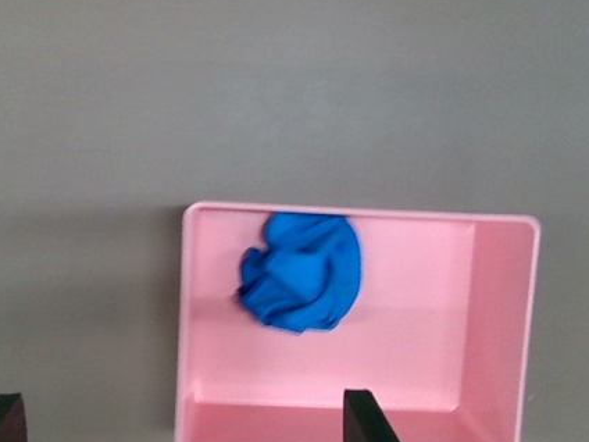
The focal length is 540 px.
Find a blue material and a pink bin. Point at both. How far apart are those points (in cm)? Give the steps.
Blue material: pixel (302, 285), depth ≈ 54.7 cm
Pink bin: pixel (434, 331), depth ≈ 59.6 cm
Difference in the image plane ≈ 16.6 cm
Depth difference = 59.6 - 54.7 = 4.9 cm
Distance = sqrt(difference in the image plane^2 + depth difference^2) = sqrt(16.6^2 + 4.9^2) = 17.3 cm
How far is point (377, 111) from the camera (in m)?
0.574
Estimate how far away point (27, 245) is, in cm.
58.4
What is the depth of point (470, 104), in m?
0.573
